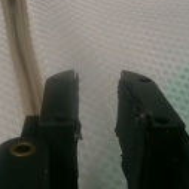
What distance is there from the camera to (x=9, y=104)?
0.515ft

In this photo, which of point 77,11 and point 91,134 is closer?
point 91,134

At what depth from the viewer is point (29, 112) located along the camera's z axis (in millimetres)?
155

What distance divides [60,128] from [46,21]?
0.123 metres

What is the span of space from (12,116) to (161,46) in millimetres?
88

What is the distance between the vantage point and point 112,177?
0.462 ft

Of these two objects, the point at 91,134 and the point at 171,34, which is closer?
the point at 91,134

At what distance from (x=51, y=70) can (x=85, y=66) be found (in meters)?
0.019

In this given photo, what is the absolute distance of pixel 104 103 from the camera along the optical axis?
0.161m

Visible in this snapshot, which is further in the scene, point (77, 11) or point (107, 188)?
point (77, 11)

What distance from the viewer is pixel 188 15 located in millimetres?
189

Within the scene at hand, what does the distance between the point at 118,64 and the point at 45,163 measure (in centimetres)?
11.4

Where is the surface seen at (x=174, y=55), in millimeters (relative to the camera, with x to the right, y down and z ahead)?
(42, -21, 176)

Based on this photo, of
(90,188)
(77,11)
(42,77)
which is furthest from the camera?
(77,11)

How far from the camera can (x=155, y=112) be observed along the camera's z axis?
0.267 ft

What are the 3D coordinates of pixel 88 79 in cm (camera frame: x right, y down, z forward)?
(-0.4, -0.8, 16.8)

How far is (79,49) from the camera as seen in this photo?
179 millimetres

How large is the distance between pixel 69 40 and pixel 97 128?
2.23 inches

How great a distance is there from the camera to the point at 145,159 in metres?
0.078

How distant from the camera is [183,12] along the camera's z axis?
19.1 centimetres

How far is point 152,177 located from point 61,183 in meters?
0.022

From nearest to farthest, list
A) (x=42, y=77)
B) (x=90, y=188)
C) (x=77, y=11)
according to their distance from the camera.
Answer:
(x=90, y=188) → (x=42, y=77) → (x=77, y=11)

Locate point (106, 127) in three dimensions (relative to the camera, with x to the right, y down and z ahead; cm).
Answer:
(0.5, 1.5, 15.4)
